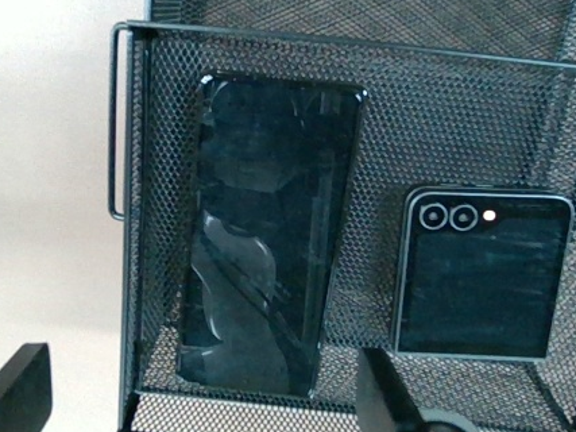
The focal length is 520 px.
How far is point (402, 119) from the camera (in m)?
0.232
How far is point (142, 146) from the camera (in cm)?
23.9
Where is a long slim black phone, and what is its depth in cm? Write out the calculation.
Pixel: (266, 235)
Endpoints: (193, 226), (335, 243)
Size in the image = √((335 − 193)² + (243 − 226)²) = 143 px
Physical size ≈ 6.7 cm
Depth = focal length × physical size / size in the image = 520 × 6.7 / 143 = 24.4 cm
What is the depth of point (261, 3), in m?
0.341
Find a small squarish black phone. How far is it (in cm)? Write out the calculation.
Pixel: (482, 273)
Endpoints: (399, 267), (560, 279)
Size in the image = √((560 − 399)² + (279 − 267)²) = 161 px
Physical size ≈ 7.2 cm
Depth = focal length × physical size / size in the image = 520 × 7.2 / 161 = 23.3 cm
